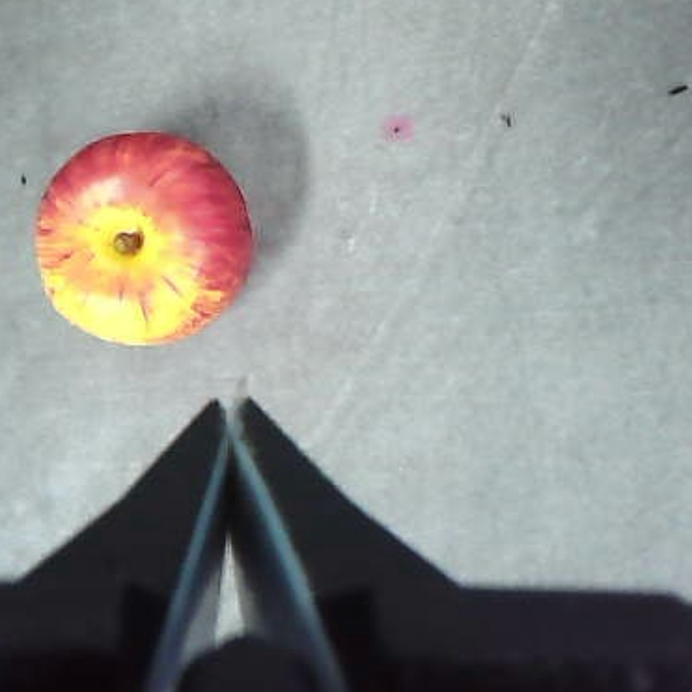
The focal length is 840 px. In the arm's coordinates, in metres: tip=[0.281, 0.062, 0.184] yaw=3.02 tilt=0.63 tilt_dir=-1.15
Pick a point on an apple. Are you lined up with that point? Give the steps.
Apple: at (142, 235)
Spot straight below the gripper: (408, 407)
Offset right in the picture ≈ -0.076 m
Offset up in the picture ≈ 0.055 m
Picture right, in the arm's axes = (cos(yaw), sin(yaw)) = (cos(3.02), sin(3.02)) = (-0.993, 0.121)
Picture up, in the arm's axes = (-sin(yaw), cos(yaw)) = (-0.121, -0.993)
Move = offset right * picture right + offset up * picture up = -0.076 * (-0.993, 0.121) + 0.055 * (-0.121, -0.993) = (0.069, -0.064) m
Target = tip + move = (0.281, 0.062) + (0.069, -0.064) = (0.350, -0.002) m
Length of the move = sqrt(0.069^2 + (-0.064)^2) = 0.094 m
Lined up (within 0.02 m)? 0.094 >= 0.02, so no
